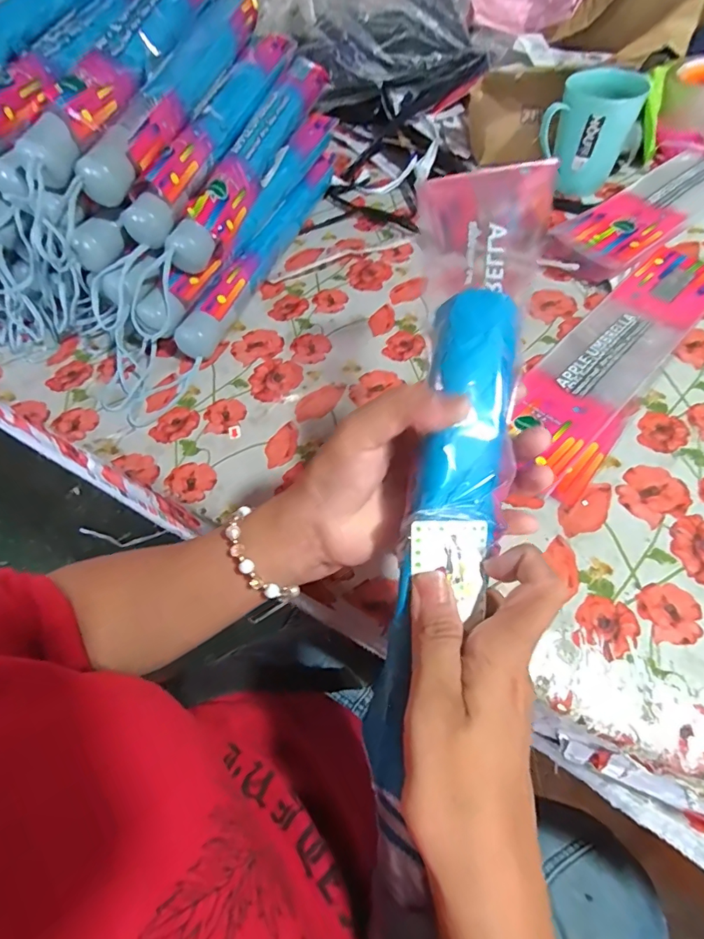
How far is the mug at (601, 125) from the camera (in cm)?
51.2
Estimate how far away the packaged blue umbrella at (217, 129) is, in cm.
47.1
